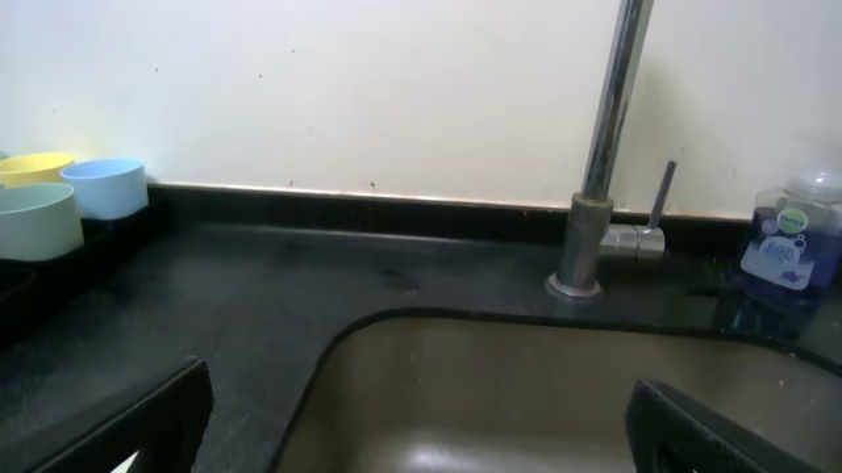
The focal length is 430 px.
Tell me the along-axis distance from the gripper's tips to the faucet seen at column 595, row 238.
Answer:
11.4 inches
Left of the end effector or right of it, where's the faucet seen at column 595, row 238?
Answer:
Right
